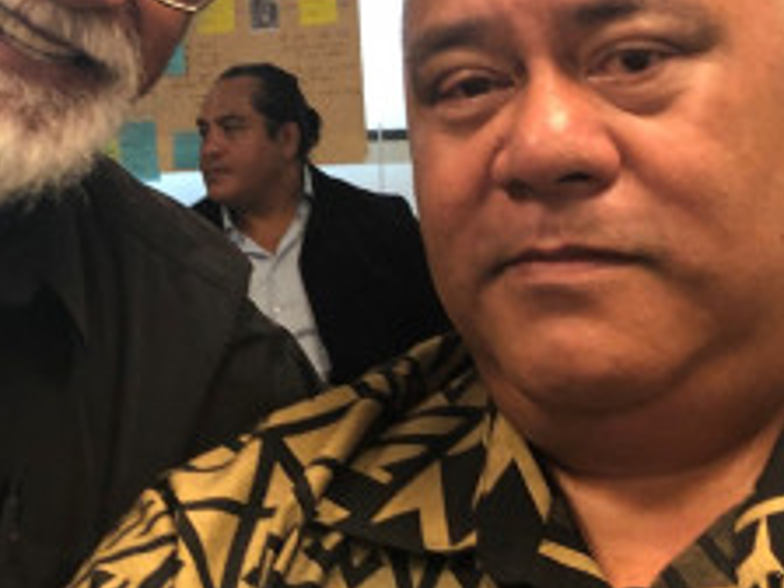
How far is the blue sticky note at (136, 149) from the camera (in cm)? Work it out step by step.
Edges: (141, 118), (146, 181)
Real span ≈ 8.8 cm
Apparent span = sqrt((146 - 141)^2 + (181 - 118)^2) = 63 px
Focal length ≈ 1880 px
Depth = focal length * real span / apparent span = 1880 * 8.8 / 63 = 262.6 cm
